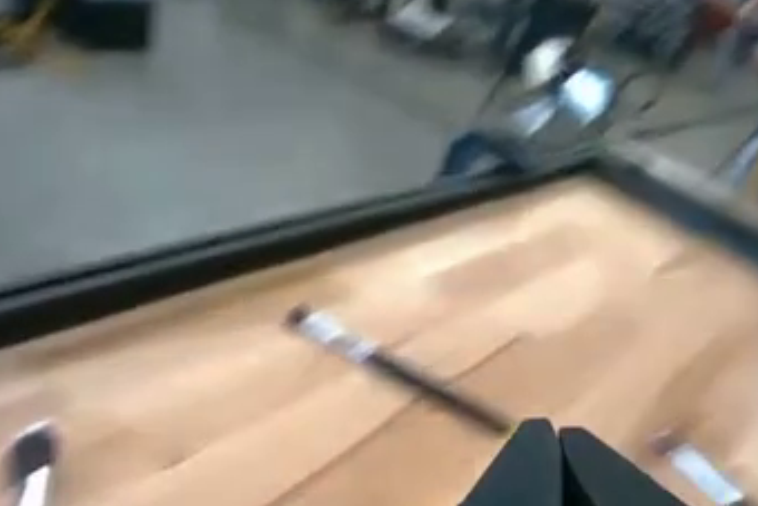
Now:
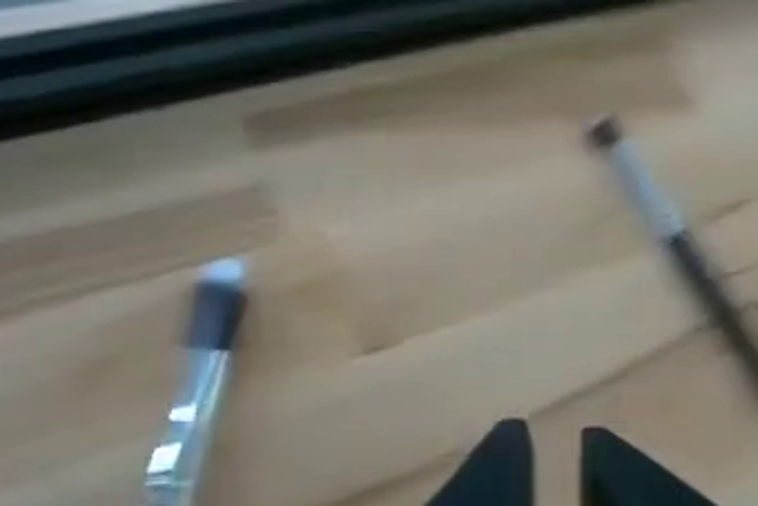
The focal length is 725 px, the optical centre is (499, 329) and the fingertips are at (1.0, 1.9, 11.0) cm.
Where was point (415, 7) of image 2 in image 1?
[140, 268]
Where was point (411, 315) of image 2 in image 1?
[192, 439]
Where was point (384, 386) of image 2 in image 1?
[183, 485]
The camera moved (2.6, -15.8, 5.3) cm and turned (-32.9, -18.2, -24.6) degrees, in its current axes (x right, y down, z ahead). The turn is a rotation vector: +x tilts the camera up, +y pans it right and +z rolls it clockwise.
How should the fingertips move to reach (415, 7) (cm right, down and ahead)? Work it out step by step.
Match in image 1: (140, 268)
Lens distortion: small
Corrected for the turn = (140, 268) rotated by (32.9, 18.2, 24.6) degrees = (499, -326)
Shift in y = -326 - 7 = -333 px
Pixels from centre = -326 - 329 = -655 px
Depth = (focal length × move down - pixels from centre × move ahead) / shift = (725 × (-15.8) - (-655) × 5.3) / (-333) = (-11455 - (-3471.5)) / (-333) = -7983.5 / (-333) = 24.0 cm
Right of the camera = (x - centre x) × depth / focal length = (415 - 499) × 24.0 / 725 = -2.8 cm
Down from the camera = (y - centre y) × depth / focal length = (7 - 329) × 24.0 / 725 = -10.7 cm
From the fingertips = (right, down, depth) - fingertips = (-2.8, -10.7, 24.0) - (1.0, 1.9, 11.0) = (-3.8, -12.6, 13.0) cm
Between the fingers? no
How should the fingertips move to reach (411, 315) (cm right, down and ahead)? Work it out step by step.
Match in image 1: (192, 439)
Lens distortion: small
Corrected for the turn = (192, 439) rotated by (32.9, 18.2, 24.6) degrees = (493, -79)
Shift in y = -79 - 315 = -394 px
Pixels from centre = -79 - 329 = -408 px
Depth = (focal length × move down - pixels from centre × move ahead) / shift = (725 × (-15.8) - (-408) × 5.3) / (-394) = (-11455 - (-2162.4)) / (-394) = -9292.6 / (-394) = 23.6 cm
Right of the camera = (x - centre x) × depth / focal length = (411 - 499) × 23.6 / 725 = -2.9 cm
Down from the camera = (y - centre y) × depth / focal length = (315 - 329) × 23.6 / 725 = -0.5 cm
From the fingertips = (right, down, depth) - fingertips = (-2.9, -0.5, 23.6) - (1.0, 1.9, 11.0) = (-3.9, -2.4, 12.6) cm
Between the fingers? no
